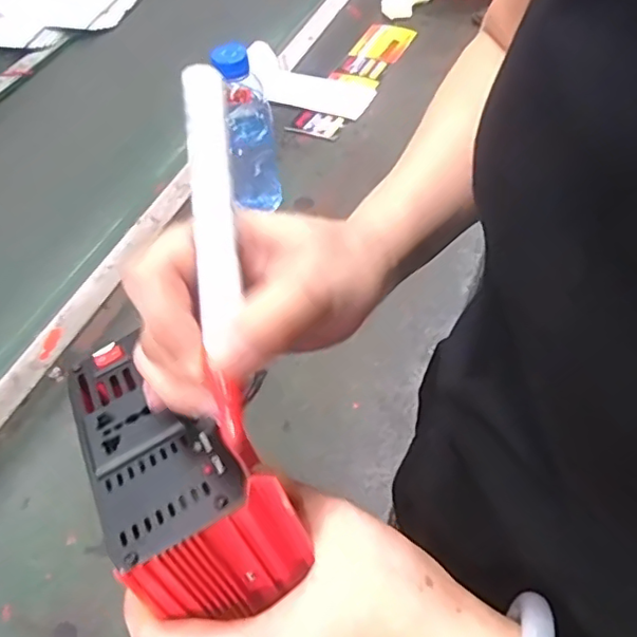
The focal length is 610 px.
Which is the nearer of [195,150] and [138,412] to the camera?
[195,150]

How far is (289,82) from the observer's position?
0.972 meters

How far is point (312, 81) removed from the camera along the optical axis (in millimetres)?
980

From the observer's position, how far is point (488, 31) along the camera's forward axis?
1.182 ft

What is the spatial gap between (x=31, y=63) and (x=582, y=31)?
106.8 centimetres

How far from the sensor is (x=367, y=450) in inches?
22.83

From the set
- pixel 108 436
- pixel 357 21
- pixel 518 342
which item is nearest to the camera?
pixel 518 342

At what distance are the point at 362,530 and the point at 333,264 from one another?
10.6cm

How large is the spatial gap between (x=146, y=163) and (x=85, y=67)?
0.232m

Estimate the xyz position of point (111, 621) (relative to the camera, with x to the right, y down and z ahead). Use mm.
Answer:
(-169, 247, 498)

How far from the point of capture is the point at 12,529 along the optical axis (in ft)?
1.778

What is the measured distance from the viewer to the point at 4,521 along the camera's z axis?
54.7 centimetres

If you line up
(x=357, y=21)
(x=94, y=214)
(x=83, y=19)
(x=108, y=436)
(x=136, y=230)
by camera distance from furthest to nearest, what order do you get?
(x=83, y=19), (x=357, y=21), (x=94, y=214), (x=136, y=230), (x=108, y=436)

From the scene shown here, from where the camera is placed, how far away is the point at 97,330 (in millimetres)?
690

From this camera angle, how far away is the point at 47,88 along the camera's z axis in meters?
1.027

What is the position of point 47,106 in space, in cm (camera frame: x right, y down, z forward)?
(-44.5, -34.8, 101.0)

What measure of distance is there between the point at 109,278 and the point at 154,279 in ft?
1.822

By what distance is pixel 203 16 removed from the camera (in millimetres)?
1204

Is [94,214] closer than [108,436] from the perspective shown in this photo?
No

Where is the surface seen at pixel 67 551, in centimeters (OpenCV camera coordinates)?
(-21.7, 20.2, 52.8)

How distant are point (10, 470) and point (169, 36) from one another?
0.872 metres

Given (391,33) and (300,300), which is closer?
(300,300)

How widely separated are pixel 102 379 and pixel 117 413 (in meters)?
0.036
